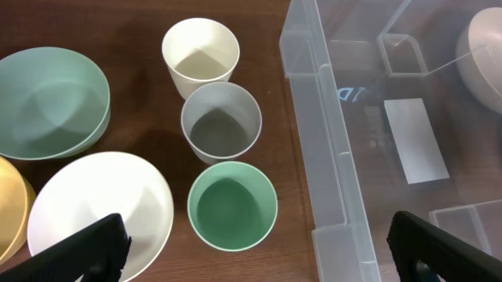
Q1. Determine whether the gripper lies to the right or left of the green bowl @ <48, 90> in image coordinates. Answer in JSON.
A1. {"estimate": "right"}

Q2. Camera directions only: what left/right, up/down and forward/back move takes the green bowl @ <48, 90> to the white bowl @ <109, 183>? (in millimetres) Use signs: + is right and up and forward. Answer in JSON.
A2. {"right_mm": 84, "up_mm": -101, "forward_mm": -25}

Q3. Of the green cup @ <232, 198> and the yellow bowl @ <9, 192>, which is farther away from the fingertips on the gripper? Answer in JSON.
A3. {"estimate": "yellow bowl"}

